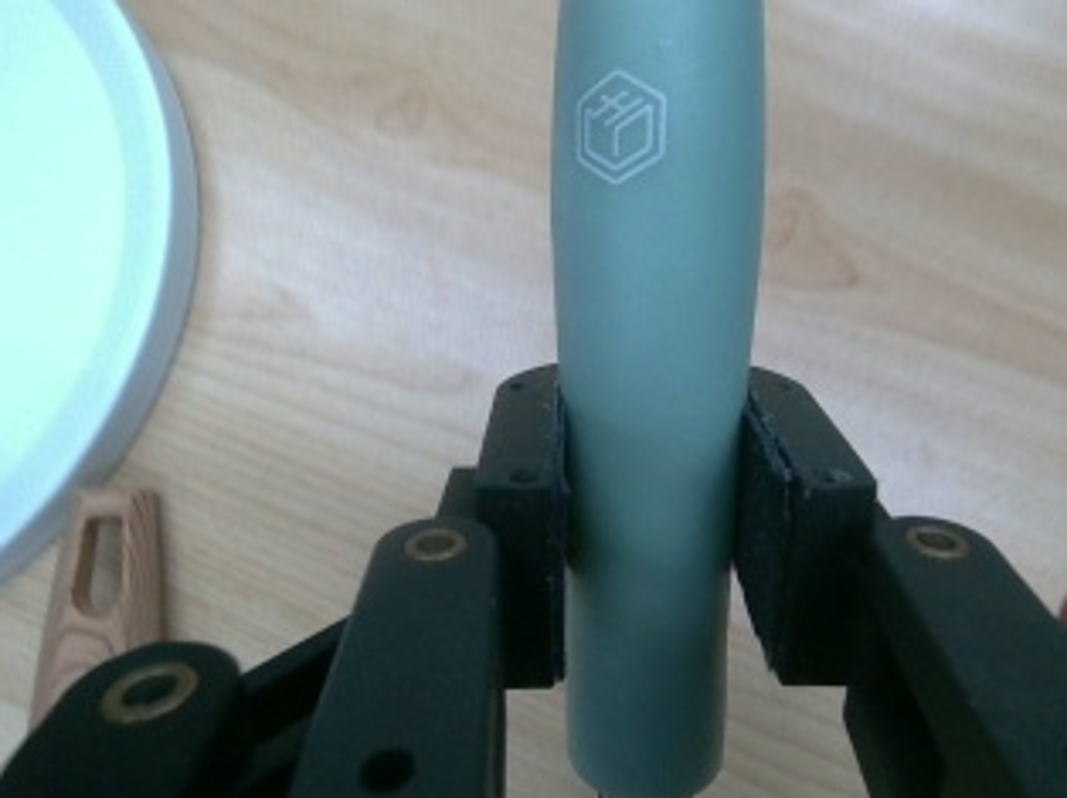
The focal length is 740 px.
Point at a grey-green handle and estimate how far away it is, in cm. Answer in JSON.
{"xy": [657, 205], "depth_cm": 7.9}
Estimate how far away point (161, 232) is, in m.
0.176
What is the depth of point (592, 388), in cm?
8.8
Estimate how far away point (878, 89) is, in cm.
19.7
